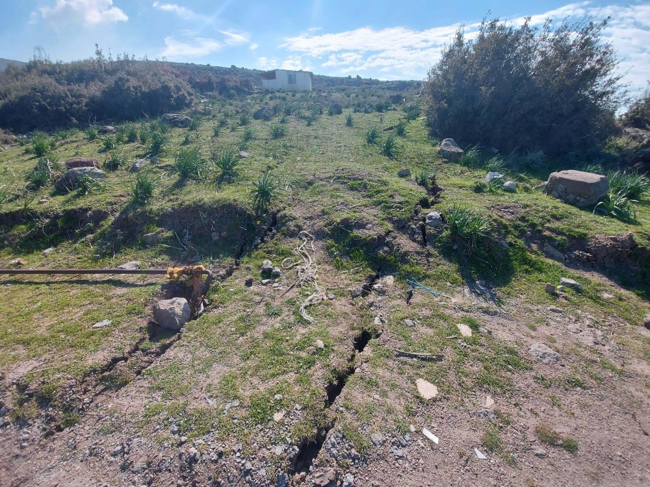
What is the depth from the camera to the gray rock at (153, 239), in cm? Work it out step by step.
Opposite edges: (142, 240), (161, 236)
True span parallel to the image plane: about 33.3 cm
Apparent span = sqrt((161 - 142)^2 + (240 - 236)^2) = 19 px
Focal length: about 320 px
Distance from the camera = focal length * true span / apparent span = 320 * 33.3 / 19 = 560.8 cm
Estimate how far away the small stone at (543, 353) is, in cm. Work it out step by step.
Opposite edges: (531, 345), (558, 361)
True span parallel to the image plane: about 35.3 cm
Apparent span = sqrt((558 - 531)^2 + (361 - 345)^2) = 31 px
Distance from the camera = focal length * true span / apparent span = 320 * 35.3 / 31 = 364.4 cm
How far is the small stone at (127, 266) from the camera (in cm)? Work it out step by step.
Opposite edges: (116, 267), (140, 265)
True span parallel to the image plane: about 36.3 cm
Apparent span = sqrt((140 - 116)^2 + (267 - 265)^2) = 24 px
Distance from the camera = focal length * true span / apparent span = 320 * 36.3 / 24 = 484.0 cm
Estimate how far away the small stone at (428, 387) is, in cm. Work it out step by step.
Opposite edges: (415, 381), (437, 394)
True span parallel to the image plane: about 24.9 cm
Apparent span = sqrt((437 - 415)^2 + (394 - 381)^2) = 26 px
Distance from the camera = focal length * true span / apparent span = 320 * 24.9 / 26 = 306.5 cm
